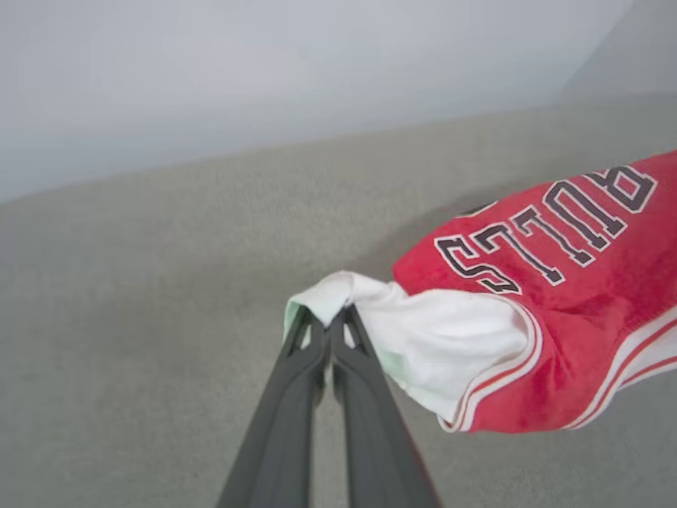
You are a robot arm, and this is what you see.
Depth estimate for the point at <607, 234>, please. Answer in cm. Number only.
24.1
Tell me if the point at <441, 453> is nearer to the camera than 40 cm.
Yes
Camera-wise, the point at <204, 478> or the point at <143, 29>, which is closer?
point at <204, 478>
please estimate depth for the point at <608, 256>
Answer in cm. Number only.
23.7
What's the z-distance of the point at <328, 167> from the camera in cm? Number only.
35.2
How far does the point at <5, 120> sit from the point at <607, 234> in cm? Number only.
60.5
The point at <5, 120> closer than 20 cm to the lens?
No
Estimate the distance that separates the point at <441, 453> and the point at <204, 478>. Answer in cm. Number only.
17.2
